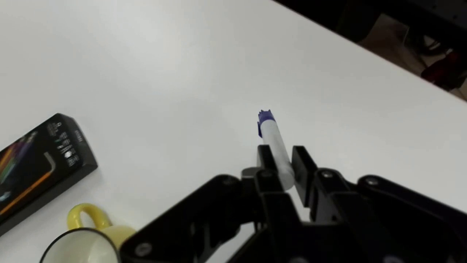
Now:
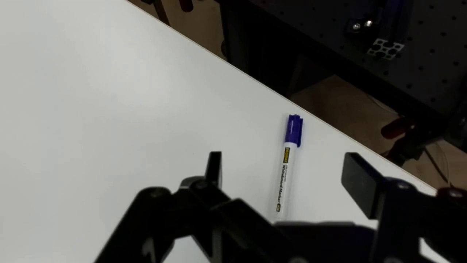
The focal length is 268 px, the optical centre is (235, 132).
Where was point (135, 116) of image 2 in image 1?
[212, 58]
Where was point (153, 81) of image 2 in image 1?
[225, 29]
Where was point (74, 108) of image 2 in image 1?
[161, 54]
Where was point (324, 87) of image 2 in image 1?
hidden
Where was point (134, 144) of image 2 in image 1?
[214, 81]
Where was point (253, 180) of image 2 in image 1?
[316, 107]
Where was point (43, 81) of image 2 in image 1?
[133, 33]
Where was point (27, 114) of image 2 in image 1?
[124, 60]
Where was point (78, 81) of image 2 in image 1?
[162, 32]
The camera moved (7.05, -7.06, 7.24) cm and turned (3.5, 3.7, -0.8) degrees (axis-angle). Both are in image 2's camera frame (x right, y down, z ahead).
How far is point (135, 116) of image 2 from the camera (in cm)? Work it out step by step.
In image 1: (212, 58)
Lens distortion: small
Without the rotation = (212, 58) rotated by (-3.5, -3.7, 0.8) degrees = (196, 74)
Disparity in x = 196 - 135 = 61 px
Pixels from centre = 196 - 235 = -39 px
Depth = (focal length * move right - pixels from centre * move ahead) / disparity = (268 * 7.05 - (-39) * 7.24) / 61 = (1889.4 - (-282.36)) / 61 = 2171.76 / 61 = 35.6 cm
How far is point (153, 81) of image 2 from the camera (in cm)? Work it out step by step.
In image 1: (225, 29)
Lens distortion: small
Without the rotation = (225, 29) rotated by (-3.5, -3.7, 0.8) degrees = (209, 47)
Disparity in x = 209 - 153 = 56 px
Pixels from centre = 209 - 235 = -26 px
Depth = (focal length * move right - pixels from centre * move ahead) / disparity = (268 * 7.05 - (-26) * 7.24) / 56 = (1889.4 - (-188.24)) / 56 = 2077.64 / 56 = 37.1 cm
